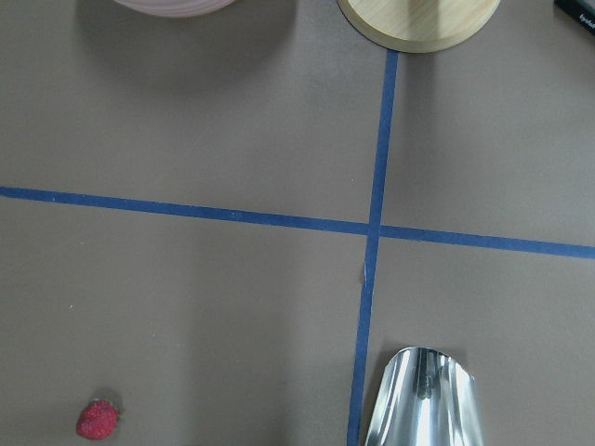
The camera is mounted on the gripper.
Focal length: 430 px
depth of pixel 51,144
Around 39.5 cm.

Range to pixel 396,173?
Roughly 37.7 cm from the viewpoint.

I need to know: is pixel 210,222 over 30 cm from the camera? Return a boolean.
true

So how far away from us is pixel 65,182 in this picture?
39.3 cm or so.

